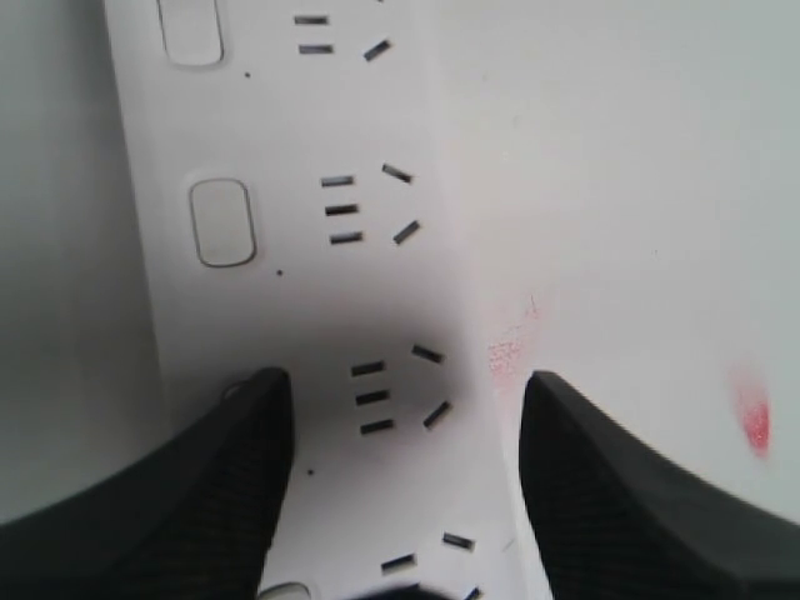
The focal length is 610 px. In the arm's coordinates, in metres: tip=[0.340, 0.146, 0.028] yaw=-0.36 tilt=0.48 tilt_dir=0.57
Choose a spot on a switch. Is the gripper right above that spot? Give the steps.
Switch: pixel (223, 221)
Going straight down, the gripper lands at: (385, 431)
Offset right in the picture: about -0.035 m
Offset up in the picture: about 0.045 m
Picture right, in the arm's axes = (cos(yaw), sin(yaw)) = (cos(-0.36), sin(-0.36)) = (0.936, -0.352)
Picture up, in the arm's axes = (-sin(yaw), cos(yaw)) = (0.352, 0.936)
Move = offset right * picture right + offset up * picture up = -0.035 * (0.936, -0.352) + 0.045 * (0.352, 0.936) = (-0.017, 0.054) m
New position = tip + move = (0.340, 0.146) + (-0.017, 0.054) = (0.323, 0.200) m
Length of the move = sqrt((-0.017)^2 + 0.054^2) = 0.057 m
Lined up (within 0.02 m)? 0.057 >= 0.02, so no
